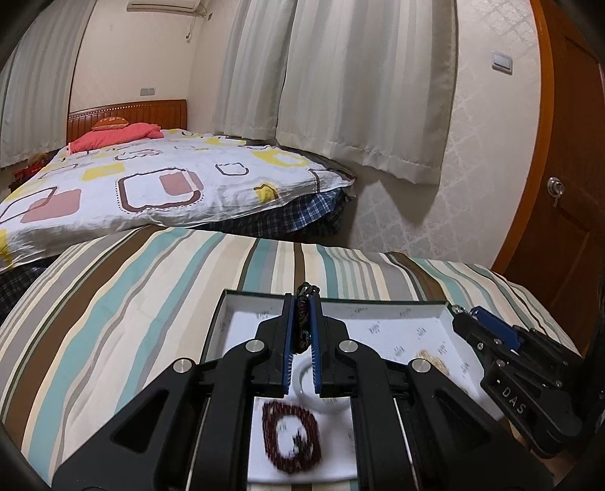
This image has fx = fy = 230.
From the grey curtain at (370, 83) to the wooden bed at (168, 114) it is 2.186 m.
